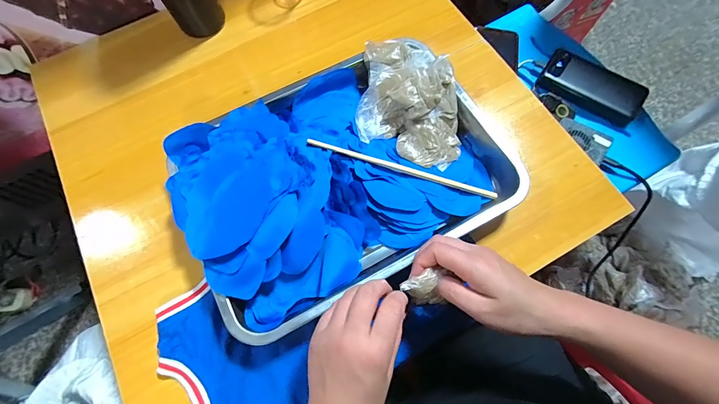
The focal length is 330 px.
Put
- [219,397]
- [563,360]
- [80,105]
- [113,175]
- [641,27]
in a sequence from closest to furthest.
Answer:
[219,397]
[563,360]
[113,175]
[80,105]
[641,27]

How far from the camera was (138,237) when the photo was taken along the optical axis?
0.422 metres

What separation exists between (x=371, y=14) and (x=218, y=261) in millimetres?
471

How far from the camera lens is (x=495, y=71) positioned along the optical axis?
48.8cm

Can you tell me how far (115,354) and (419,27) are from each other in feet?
2.007

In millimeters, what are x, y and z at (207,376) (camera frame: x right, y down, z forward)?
(-157, 181, 350)

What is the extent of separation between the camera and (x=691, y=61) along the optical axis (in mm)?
1589

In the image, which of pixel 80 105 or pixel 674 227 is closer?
pixel 80 105

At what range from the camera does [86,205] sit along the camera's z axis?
1.423 ft

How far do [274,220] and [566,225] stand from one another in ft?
1.127

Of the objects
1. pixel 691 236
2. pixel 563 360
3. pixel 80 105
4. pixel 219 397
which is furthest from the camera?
pixel 691 236

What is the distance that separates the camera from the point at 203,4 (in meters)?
0.508

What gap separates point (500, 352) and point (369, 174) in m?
0.276

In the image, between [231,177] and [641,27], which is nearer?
[231,177]

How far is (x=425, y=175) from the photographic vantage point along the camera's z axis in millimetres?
392

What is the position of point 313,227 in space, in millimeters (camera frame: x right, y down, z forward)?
(-48, 27, 353)

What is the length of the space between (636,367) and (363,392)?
22.3 cm

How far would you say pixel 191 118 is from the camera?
19.15 inches

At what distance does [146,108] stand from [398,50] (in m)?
0.370

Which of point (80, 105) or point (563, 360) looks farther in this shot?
point (80, 105)

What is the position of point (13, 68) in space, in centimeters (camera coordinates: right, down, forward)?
(-55.5, -21.4, 54.0)

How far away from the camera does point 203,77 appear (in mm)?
508

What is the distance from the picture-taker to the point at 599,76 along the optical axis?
59.6 centimetres
